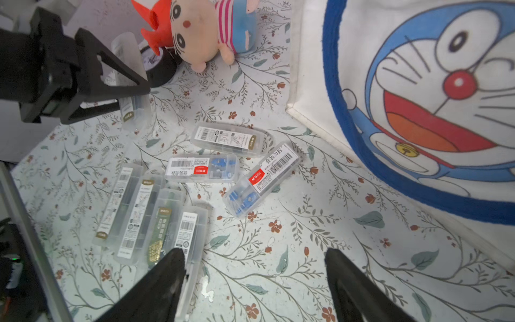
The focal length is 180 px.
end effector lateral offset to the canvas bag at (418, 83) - 11.9 cm right
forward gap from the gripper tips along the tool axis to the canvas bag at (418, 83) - 8.0 cm
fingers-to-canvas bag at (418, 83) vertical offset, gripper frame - 7.4 cm up
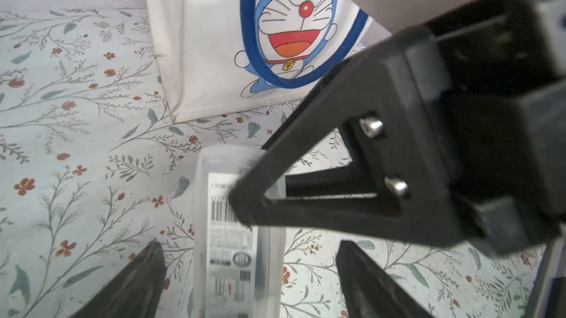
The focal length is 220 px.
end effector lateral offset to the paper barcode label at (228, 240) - 1.4 cm left
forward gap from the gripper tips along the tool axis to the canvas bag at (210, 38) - 18.8 cm
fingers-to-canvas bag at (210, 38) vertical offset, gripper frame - 6.3 cm up
